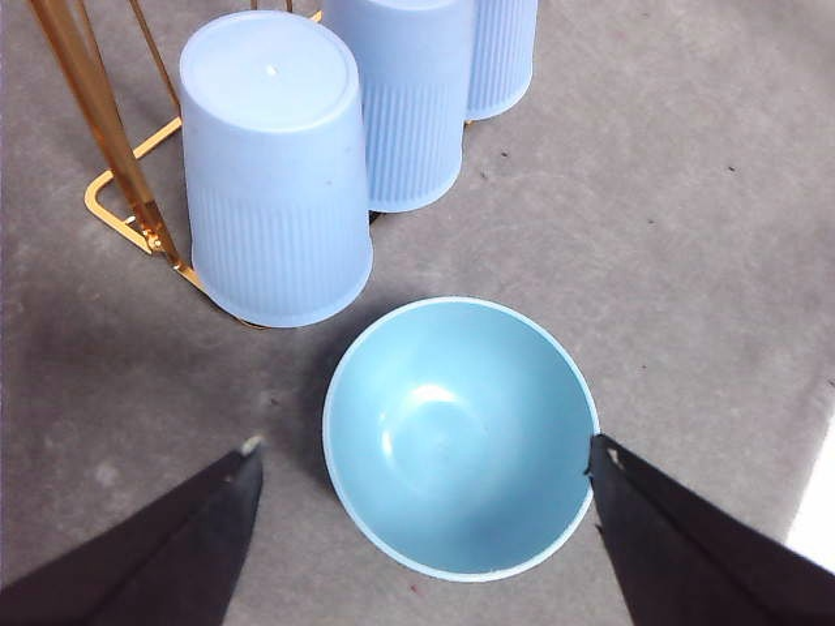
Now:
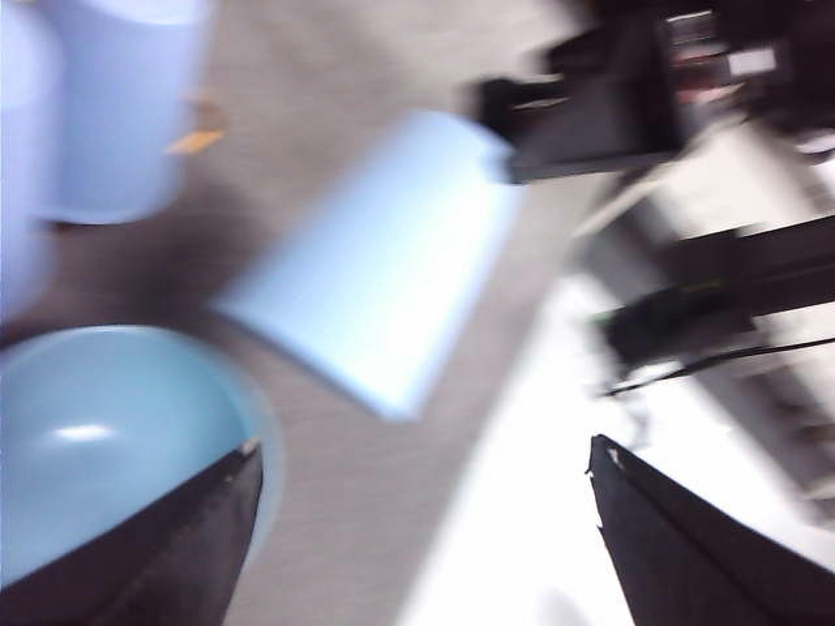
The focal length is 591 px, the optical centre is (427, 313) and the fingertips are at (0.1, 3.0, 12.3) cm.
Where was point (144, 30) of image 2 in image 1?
[426, 18]
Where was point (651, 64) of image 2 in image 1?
out of view
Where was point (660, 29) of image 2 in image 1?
out of view
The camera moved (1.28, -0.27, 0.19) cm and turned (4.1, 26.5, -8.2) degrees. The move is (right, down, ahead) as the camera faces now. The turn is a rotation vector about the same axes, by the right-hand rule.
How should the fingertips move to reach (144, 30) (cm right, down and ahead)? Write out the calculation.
Same point in image 1: (426, 18)
Lens distortion: small
Corrected for the turn = (426, 18) rotated by (-4.1, -26.5, 8.2) degrees = (182, 26)
Shift in x = 182 - 144 = 38 px
Pixels from centre = 182 - 427 = -245 px
Depth = (focal length * move right - pixels from centre * move ahead) / shift = (591 * 1.28 - (-245) * 0.19) / 38 = (756.48 - (-46.55)) / 38 = 803.03 / 38 = 21.1 cm
Right of the camera = (x - centre x) * depth / focal length = (144 - 427) * 21.1 / 591 = -10.1 cm
Down from the camera = (y - centre y) * depth / focal length = (30 - 313) * 21.1 / 591 = -10.1 cm
Offset = (right, down, depth) - fingertips = (-10.1, -10.1, 21.1) - (0.1, 3.0, 12.3) = (-10.2, -13.1, 8.8) cm
Would the fingertips close on that exact spot? no
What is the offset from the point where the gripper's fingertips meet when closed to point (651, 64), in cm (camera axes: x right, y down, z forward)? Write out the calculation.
Same point in image 1: out of view, so can't triangulate
Depth by eye: about 23.5 cm
Right of the camera = (x - centre x) * depth / focal length = (651 - 427) * 23.5 / 591 = 8.9 cm
Down from the camera = (y - centre y) * depth / focal length = (64 - 313) * 23.5 / 591 = -9.9 cm
Offset = (right, down, depth) - fingertips = (8.9, -9.9, 23.5) - (0.1, 3.0, 12.3) = (8.8, -12.9, 11.2) cm
Would the fingertips close on that exact spot? no
